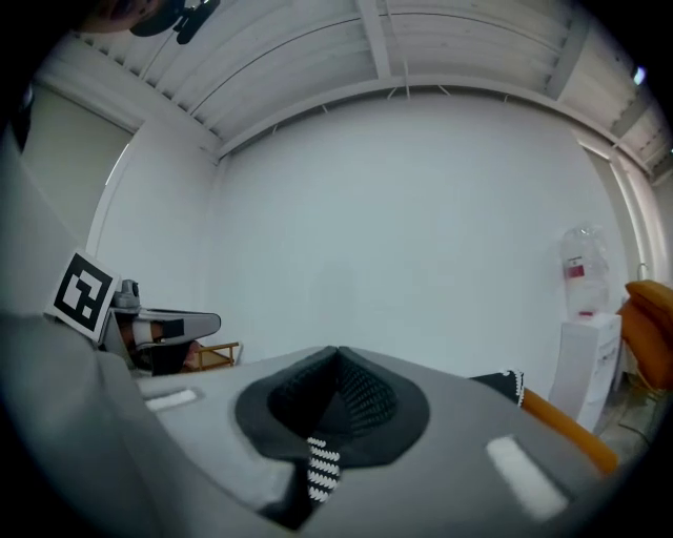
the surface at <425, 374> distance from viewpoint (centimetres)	6.7
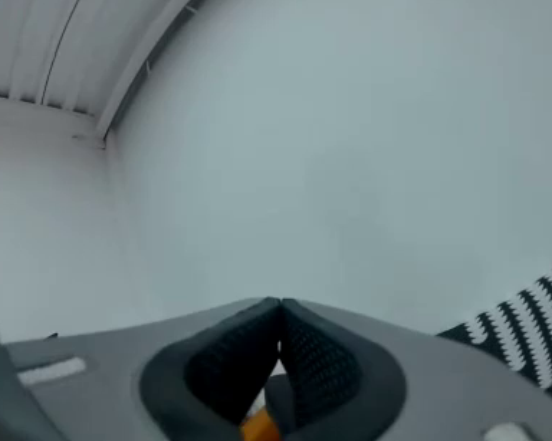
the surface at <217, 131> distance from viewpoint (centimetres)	85.8
